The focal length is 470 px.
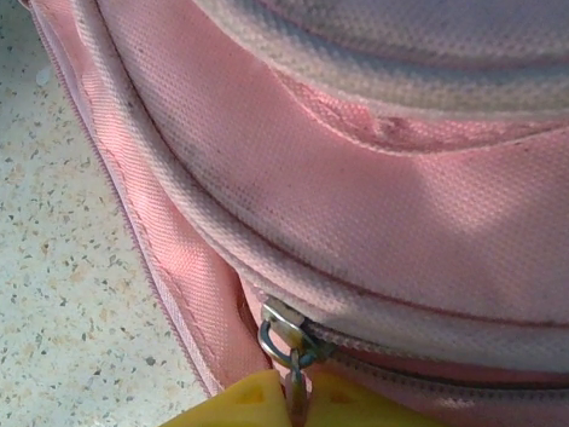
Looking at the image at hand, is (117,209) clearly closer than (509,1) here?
No

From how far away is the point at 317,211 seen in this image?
0.264 ft

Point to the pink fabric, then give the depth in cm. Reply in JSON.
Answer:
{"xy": [450, 208], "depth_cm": 7.4}

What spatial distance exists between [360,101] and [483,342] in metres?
0.041

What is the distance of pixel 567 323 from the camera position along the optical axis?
0.228ft

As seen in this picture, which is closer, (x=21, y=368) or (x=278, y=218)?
(x=278, y=218)

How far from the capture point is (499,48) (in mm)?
64

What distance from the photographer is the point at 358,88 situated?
2.78 inches

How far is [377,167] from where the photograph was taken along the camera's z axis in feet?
0.258

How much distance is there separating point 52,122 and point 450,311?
19.7 centimetres

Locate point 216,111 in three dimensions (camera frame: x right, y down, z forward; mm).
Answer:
(-12, -18, 87)

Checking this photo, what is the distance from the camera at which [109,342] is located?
0.607 feet

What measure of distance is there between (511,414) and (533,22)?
63 mm

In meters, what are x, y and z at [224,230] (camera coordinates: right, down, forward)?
(-0.011, 0.003, 0.084)

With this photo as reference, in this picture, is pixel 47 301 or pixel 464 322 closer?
pixel 464 322

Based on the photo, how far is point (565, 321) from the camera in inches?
2.73

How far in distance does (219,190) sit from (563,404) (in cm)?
6.8

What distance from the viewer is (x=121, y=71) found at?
9.2cm
